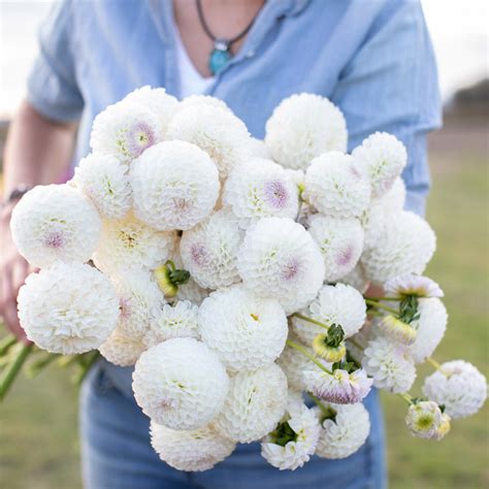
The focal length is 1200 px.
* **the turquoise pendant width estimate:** 0.8 inches
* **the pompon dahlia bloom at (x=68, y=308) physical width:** 3.0 inches
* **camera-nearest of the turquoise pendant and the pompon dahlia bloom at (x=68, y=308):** The pompon dahlia bloom
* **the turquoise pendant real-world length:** 1.5 inches
